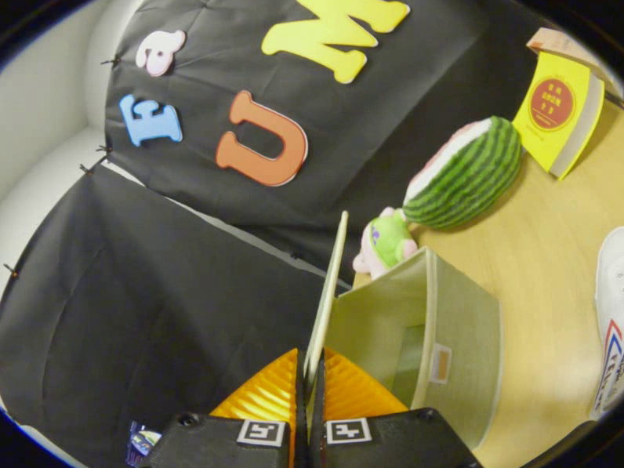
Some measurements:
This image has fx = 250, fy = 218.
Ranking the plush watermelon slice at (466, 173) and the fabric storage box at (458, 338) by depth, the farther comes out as the plush watermelon slice.
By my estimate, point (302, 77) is 539 mm from the camera.
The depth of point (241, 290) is 872 mm.
